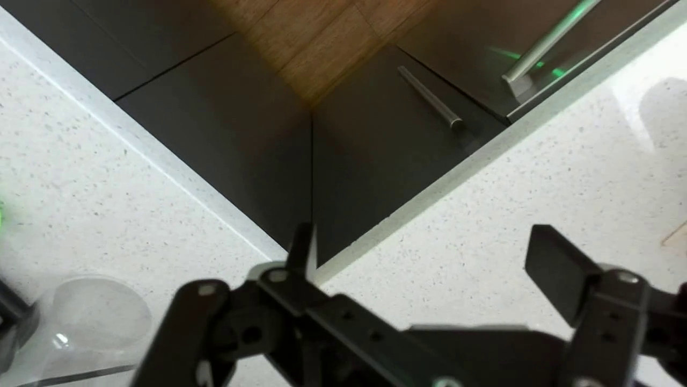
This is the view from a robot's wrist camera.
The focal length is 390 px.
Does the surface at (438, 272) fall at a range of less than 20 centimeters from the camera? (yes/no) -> no
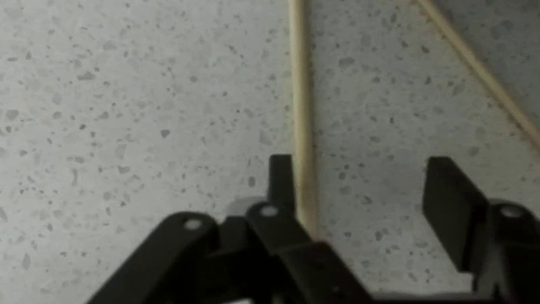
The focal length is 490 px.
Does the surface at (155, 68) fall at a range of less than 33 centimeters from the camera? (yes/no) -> yes
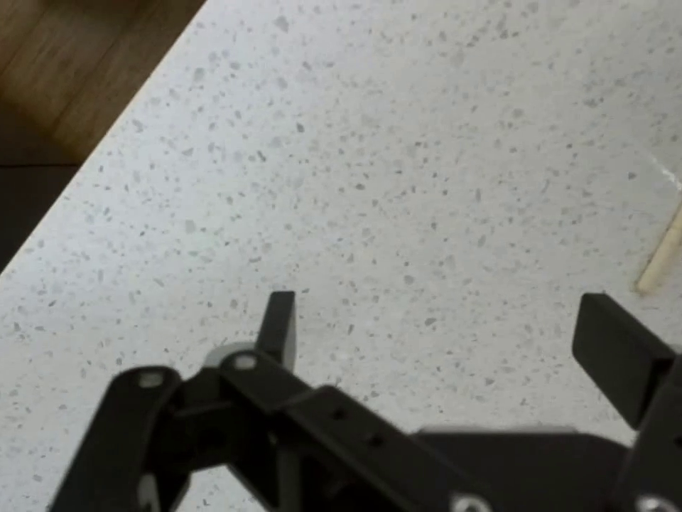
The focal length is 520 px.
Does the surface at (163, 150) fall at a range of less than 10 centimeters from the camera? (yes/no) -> no
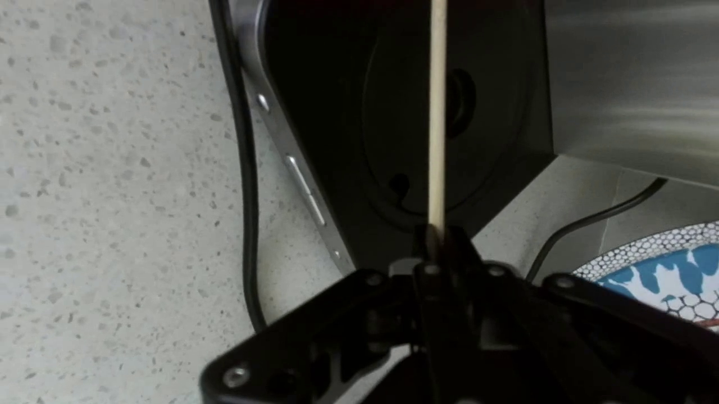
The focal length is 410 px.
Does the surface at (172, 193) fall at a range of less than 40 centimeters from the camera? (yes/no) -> yes
